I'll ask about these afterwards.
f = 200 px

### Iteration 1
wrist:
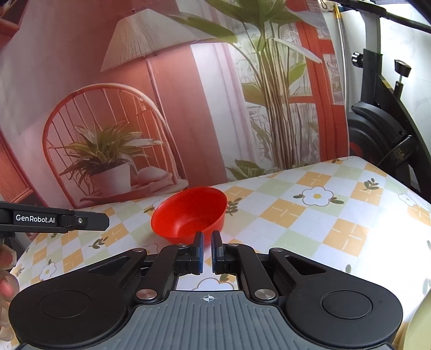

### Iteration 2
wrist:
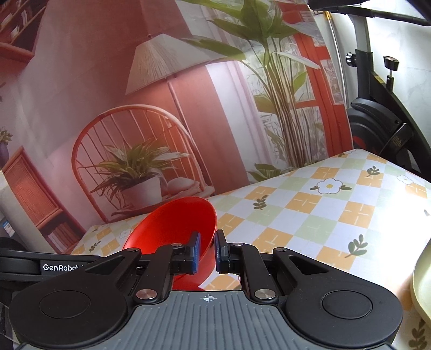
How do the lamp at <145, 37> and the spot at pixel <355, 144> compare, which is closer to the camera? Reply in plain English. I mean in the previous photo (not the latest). That would be the lamp at <145, 37>.
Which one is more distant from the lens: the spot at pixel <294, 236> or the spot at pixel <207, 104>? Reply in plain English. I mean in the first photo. Looks like the spot at pixel <207, 104>.
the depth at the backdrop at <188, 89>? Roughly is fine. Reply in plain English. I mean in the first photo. It's 0.44 m away.
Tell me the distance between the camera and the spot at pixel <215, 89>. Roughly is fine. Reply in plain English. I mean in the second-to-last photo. Roughly 0.45 m.
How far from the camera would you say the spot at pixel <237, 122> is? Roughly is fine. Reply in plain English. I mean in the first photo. I'd estimate 0.49 m.
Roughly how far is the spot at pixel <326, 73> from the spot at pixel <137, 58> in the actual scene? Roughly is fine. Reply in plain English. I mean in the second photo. The distance is about 0.55 m.
